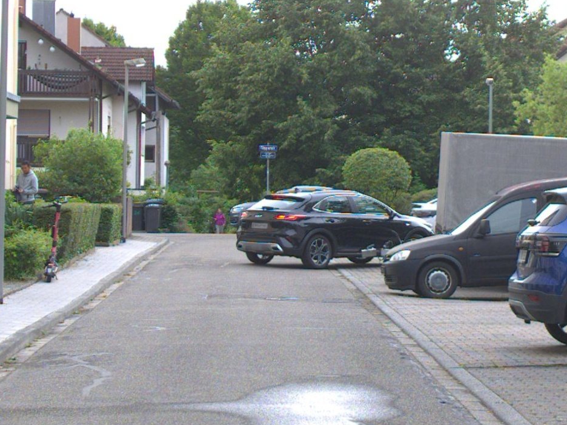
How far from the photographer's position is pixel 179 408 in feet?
47.1

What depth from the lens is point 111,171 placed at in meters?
51.9

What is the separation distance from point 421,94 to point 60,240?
41.1m

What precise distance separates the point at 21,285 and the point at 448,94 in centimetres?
4615

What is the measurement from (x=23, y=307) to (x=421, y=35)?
4791cm

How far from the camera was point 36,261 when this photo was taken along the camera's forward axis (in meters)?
30.6

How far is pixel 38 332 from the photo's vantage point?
2058 centimetres

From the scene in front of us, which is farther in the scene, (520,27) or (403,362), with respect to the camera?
(520,27)

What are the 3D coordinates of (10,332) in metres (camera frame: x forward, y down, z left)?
(20.17, 1.16, 2.65)

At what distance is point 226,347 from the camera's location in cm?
1944

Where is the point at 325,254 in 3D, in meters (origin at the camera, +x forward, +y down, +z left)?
(39.01, 0.79, -0.79)

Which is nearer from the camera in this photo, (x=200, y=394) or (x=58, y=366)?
(x=200, y=394)

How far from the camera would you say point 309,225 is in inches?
1528

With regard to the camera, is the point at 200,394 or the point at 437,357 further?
the point at 437,357

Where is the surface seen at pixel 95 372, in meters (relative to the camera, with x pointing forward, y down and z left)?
(17.16, 1.31, 1.56)

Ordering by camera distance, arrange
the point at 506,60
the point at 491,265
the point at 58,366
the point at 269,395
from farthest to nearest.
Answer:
the point at 506,60 → the point at 491,265 → the point at 58,366 → the point at 269,395

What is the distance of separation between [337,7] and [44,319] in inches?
1908

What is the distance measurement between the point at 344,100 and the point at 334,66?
1.21 m

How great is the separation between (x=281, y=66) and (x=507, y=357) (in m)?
51.3

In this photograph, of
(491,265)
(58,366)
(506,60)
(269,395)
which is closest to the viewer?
(269,395)

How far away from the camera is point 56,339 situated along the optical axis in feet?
69.1

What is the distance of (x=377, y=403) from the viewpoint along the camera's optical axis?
587 inches

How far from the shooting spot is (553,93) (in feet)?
229
